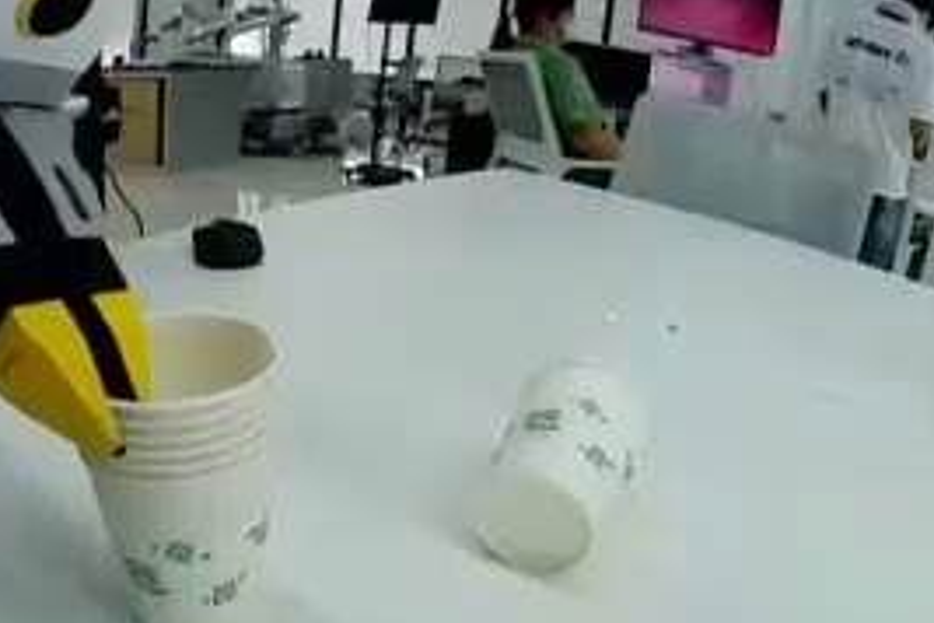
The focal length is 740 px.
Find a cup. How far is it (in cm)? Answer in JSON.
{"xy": [568, 456], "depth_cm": 30.8}
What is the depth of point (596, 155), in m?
2.151
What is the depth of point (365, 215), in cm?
89.5
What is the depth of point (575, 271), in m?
0.773
